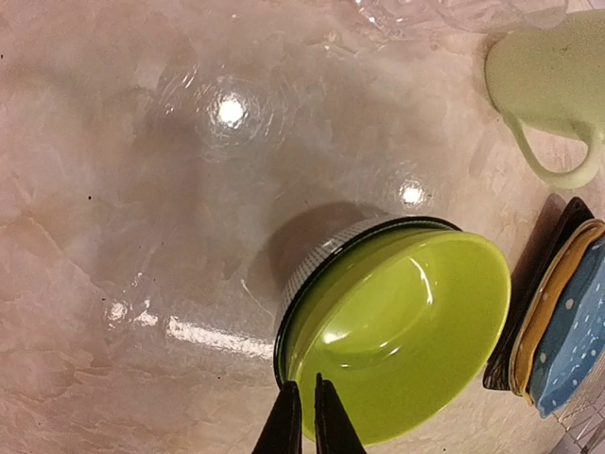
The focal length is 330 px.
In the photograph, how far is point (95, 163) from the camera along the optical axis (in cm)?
13.8

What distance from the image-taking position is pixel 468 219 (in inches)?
8.49

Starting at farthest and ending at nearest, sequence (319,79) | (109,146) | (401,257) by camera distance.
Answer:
(319,79) → (109,146) → (401,257)

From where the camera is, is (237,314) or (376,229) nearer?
(376,229)

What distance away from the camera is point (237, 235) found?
0.170 metres

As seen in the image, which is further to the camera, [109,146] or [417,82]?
[417,82]

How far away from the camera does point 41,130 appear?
0.124 metres

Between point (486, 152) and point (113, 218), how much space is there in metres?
0.235

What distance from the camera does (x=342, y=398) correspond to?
0.157 metres

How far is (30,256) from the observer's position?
0.449 feet

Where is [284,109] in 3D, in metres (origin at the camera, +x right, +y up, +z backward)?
(-0.010, 0.059, -0.160)

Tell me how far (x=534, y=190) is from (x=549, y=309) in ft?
0.325

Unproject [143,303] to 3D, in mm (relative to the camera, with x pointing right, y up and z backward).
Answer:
(-86, -41, -163)

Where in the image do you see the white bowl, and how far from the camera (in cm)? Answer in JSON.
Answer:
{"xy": [312, 268], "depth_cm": 12.2}

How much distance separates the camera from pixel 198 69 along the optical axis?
0.142 metres

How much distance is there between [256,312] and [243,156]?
87 millimetres

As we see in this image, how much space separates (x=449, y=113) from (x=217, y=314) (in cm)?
18.4

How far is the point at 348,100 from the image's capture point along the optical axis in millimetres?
168
